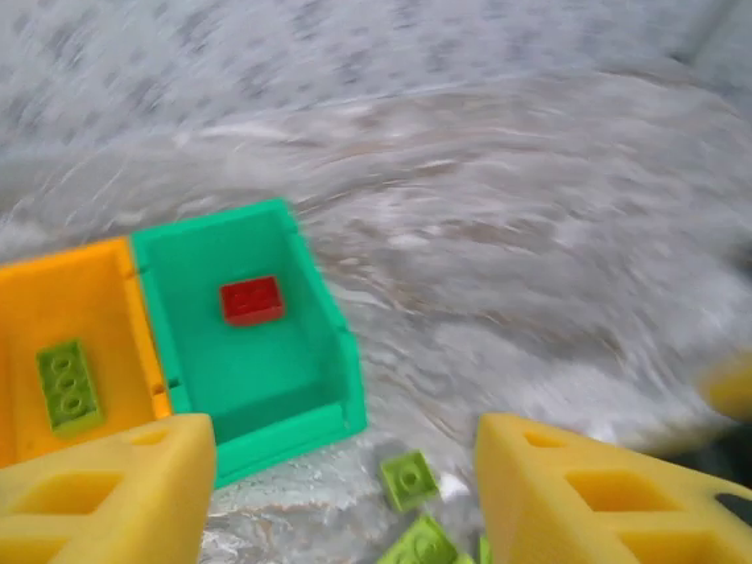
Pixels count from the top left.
> If you compare how far the green bin seen at (252,373) and the orange bin seen at (0,326) are from the gripper's fingertips, which one is closer?
green bin
> To get to the green bin seen at (252,373) in this view, which way must the lime brick seen at (66,385) slide, left or right?
right
> is the robot's gripper to the right of the red brick seen at (252,300)?
Yes
